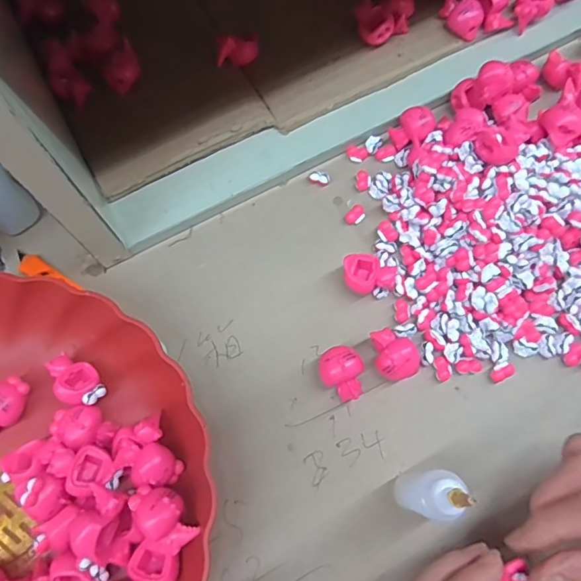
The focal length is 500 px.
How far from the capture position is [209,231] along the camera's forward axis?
1.149ft

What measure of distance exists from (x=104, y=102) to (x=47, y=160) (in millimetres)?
154

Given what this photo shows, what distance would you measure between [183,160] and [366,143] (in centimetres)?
13.1

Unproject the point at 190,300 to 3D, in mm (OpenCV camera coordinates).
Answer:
(-67, 6, 335)

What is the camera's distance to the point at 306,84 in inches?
14.67

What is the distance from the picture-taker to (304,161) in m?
0.355

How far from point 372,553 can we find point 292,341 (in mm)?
128

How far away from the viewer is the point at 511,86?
35.5 centimetres

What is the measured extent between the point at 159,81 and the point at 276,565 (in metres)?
0.337

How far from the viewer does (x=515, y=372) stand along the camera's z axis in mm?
306

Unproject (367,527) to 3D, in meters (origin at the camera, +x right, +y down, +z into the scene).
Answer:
(0.043, 0.132, 0.281)

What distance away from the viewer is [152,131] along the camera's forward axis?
14.34 inches

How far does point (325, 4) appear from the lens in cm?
38.7

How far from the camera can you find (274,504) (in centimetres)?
29.0

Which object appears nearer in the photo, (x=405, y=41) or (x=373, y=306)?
(x=373, y=306)

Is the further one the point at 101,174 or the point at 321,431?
the point at 101,174

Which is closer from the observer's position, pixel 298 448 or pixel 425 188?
pixel 298 448

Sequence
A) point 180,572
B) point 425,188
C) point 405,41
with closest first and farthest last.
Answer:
point 180,572 → point 425,188 → point 405,41

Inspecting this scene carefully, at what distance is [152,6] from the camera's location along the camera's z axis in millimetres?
402

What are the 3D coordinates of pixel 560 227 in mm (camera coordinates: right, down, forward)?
(167, -39, 311)

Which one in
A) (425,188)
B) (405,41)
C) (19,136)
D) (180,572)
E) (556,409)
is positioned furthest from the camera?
(405,41)

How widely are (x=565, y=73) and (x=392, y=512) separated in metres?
0.323

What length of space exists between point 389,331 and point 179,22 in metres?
0.291
